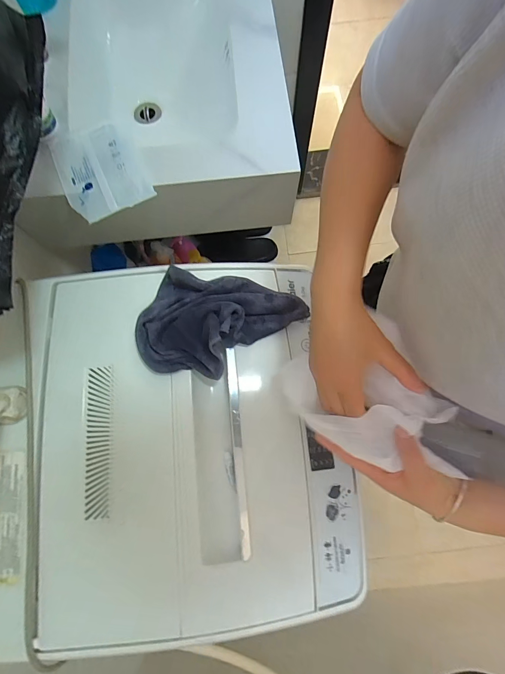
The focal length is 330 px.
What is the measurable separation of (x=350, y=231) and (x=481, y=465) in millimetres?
280

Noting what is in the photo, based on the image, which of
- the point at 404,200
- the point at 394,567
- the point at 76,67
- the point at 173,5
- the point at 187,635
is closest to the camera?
the point at 404,200

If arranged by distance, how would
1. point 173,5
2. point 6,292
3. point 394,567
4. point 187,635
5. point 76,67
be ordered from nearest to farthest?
point 6,292
point 187,635
point 173,5
point 76,67
point 394,567

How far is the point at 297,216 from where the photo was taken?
1.509 metres

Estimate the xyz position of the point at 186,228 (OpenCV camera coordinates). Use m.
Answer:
(-0.133, -0.216, 0.666)

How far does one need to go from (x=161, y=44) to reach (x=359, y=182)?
0.707 m

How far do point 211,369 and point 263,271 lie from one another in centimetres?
17.6

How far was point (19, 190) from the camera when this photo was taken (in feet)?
1.149

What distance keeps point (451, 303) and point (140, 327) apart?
367 mm

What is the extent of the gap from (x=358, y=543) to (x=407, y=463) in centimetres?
15.2

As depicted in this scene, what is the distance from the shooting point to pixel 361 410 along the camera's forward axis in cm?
33.5

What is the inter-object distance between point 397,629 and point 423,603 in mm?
183

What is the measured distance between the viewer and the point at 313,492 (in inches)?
17.38

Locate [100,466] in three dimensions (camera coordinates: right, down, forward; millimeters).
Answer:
(-196, 166, 429)

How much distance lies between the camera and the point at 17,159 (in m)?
0.348

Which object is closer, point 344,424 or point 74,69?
point 344,424

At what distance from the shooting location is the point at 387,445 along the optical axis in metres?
0.363

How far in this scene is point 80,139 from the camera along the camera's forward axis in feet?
1.812

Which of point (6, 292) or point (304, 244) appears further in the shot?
point (304, 244)

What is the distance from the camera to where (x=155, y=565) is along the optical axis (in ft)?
1.327

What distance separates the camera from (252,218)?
0.654 metres

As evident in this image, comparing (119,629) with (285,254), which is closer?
(119,629)

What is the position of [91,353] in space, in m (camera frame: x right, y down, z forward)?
(-0.222, 0.023, 0.460)
